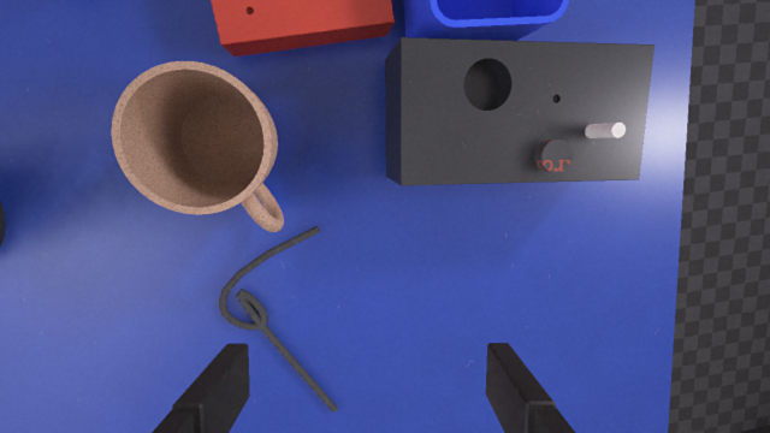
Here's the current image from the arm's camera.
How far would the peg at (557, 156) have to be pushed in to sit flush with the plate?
0.010 meters
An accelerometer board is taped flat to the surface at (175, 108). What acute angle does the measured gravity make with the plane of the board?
6°
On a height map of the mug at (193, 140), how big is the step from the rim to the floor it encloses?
0.076 meters
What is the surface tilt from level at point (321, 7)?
0°
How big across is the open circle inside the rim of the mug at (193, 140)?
0.078 meters
